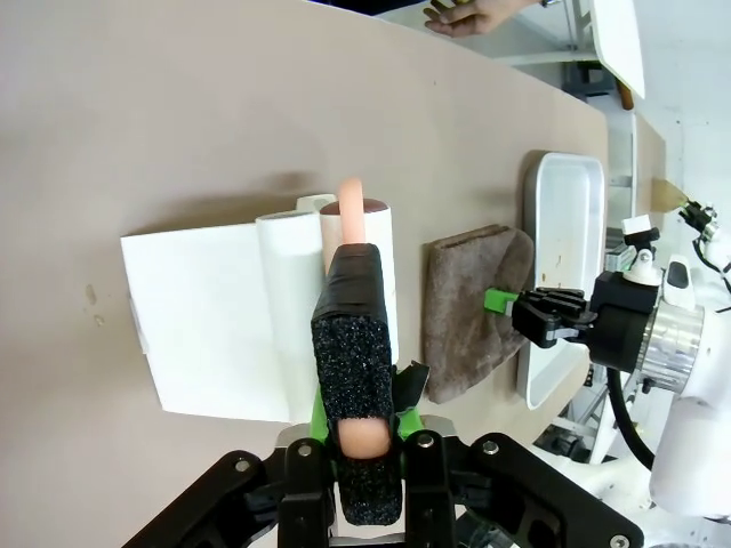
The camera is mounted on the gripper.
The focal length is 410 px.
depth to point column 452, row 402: 44.2 cm.
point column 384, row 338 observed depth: 9.9 cm.
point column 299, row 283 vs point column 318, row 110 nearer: Point column 299, row 283.
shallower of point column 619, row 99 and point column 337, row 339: Point column 337, row 339.
